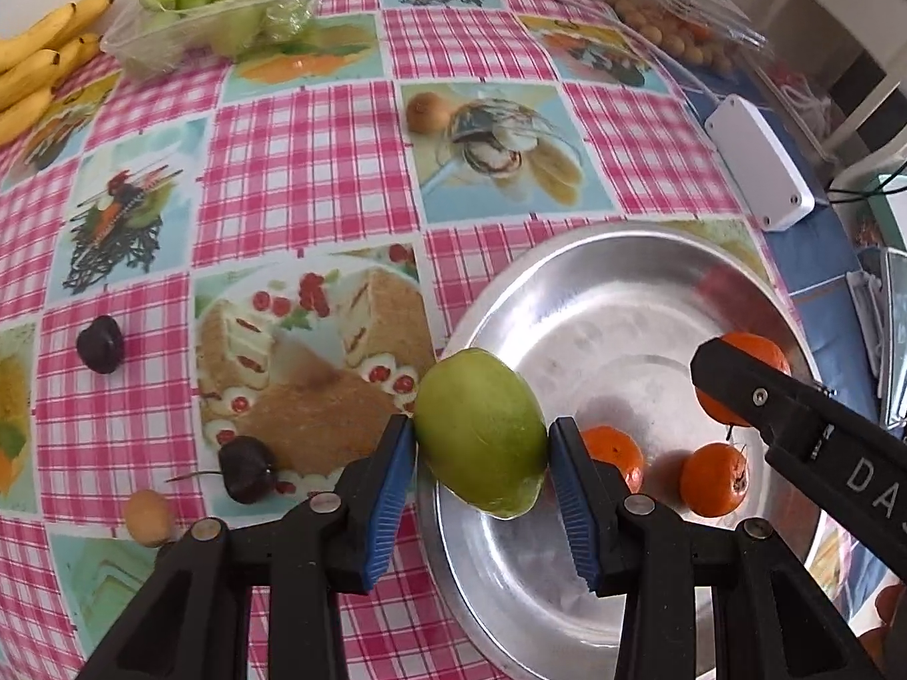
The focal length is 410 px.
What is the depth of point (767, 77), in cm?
39.2
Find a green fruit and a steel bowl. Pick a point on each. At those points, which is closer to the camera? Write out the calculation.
Green fruit: pixel (478, 421), depth ≈ 10.7 cm
Steel bowl: pixel (601, 315), depth ≈ 20.1 cm
Compare the depths: 10.7 < 20.1
Closer to the camera: green fruit
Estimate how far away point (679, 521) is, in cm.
6.8
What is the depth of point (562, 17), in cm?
32.5
